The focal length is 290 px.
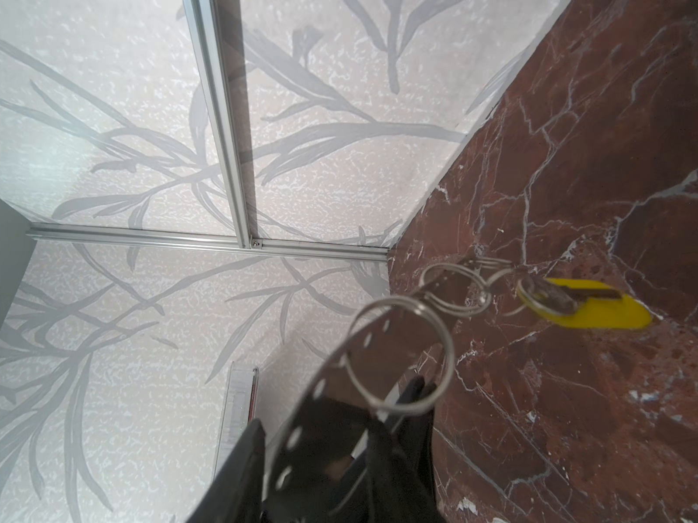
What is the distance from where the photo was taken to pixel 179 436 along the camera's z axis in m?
0.605

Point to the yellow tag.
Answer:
(610, 315)

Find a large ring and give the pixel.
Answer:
[451, 358]

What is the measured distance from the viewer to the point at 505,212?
40.0 centimetres

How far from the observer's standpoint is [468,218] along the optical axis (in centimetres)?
47.6

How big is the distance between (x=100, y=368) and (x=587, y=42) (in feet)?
3.134

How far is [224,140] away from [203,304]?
1.399ft

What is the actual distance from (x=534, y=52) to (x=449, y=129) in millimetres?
154

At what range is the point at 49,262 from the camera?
668 mm

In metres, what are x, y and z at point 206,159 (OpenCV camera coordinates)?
(-0.277, -0.184, 0.539)

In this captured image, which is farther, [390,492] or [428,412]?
[428,412]

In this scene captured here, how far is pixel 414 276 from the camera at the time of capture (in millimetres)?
650

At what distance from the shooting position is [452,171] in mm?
528

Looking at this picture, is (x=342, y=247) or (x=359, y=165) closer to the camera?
(x=359, y=165)

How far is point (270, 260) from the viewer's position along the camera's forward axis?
807 mm

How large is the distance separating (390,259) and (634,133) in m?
0.535

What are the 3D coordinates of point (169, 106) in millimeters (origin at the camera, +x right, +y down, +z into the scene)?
(-288, -233, 438)

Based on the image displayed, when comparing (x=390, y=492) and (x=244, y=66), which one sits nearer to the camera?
(x=390, y=492)

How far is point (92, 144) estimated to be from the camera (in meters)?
0.485
